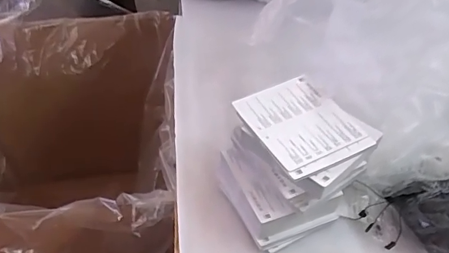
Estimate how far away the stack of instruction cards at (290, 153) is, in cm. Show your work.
Endpoints: (355, 118), (260, 249)
Real span ~ 16.4 cm
Span in the image = sqrt((355 - 260)**2 + (249 - 118)**2) = 162 px
Focal length ~ 430 px
Depth = focal length * real span / span in the image = 430 * 16.4 / 162 = 43.5 cm
